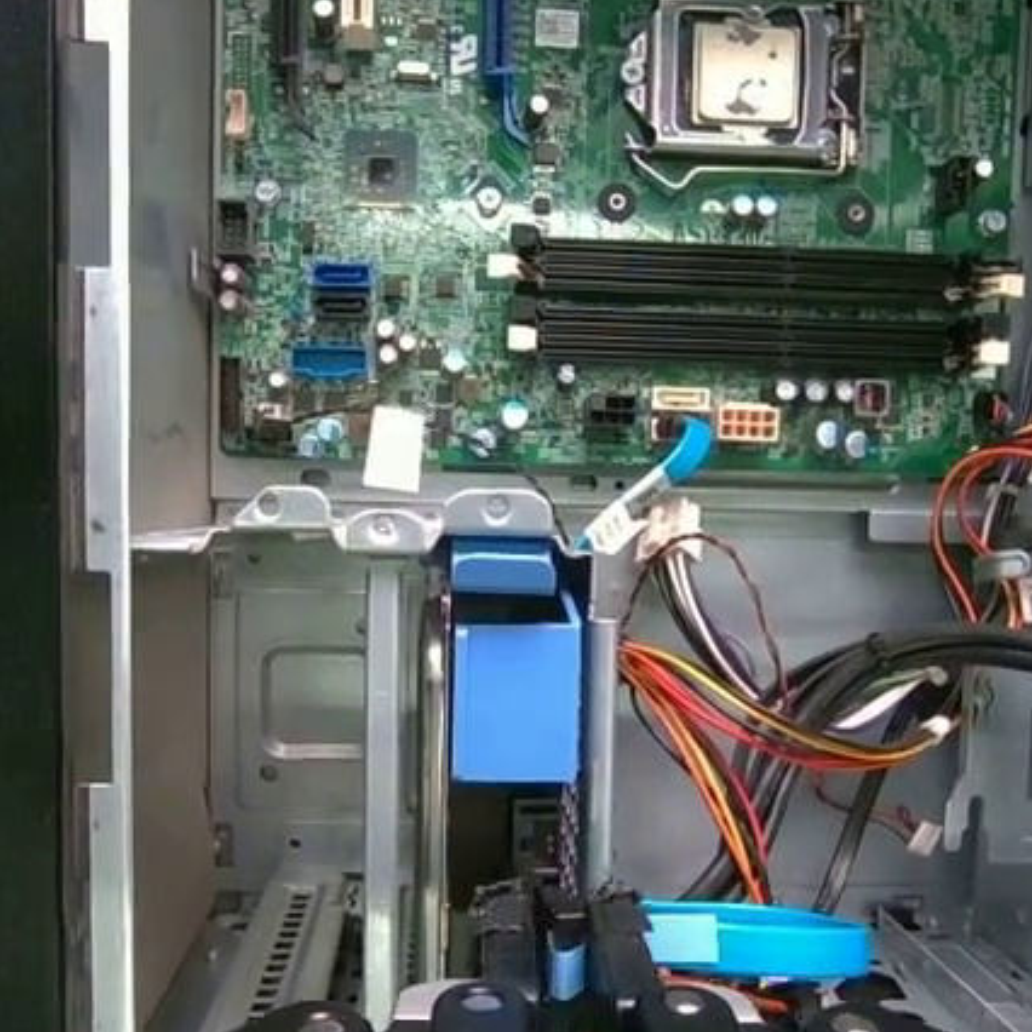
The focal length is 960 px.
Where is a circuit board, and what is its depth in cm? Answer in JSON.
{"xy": [417, 124], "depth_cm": 29.1}
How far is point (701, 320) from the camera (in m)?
0.29
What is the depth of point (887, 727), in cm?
31.3
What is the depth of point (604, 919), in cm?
14.2
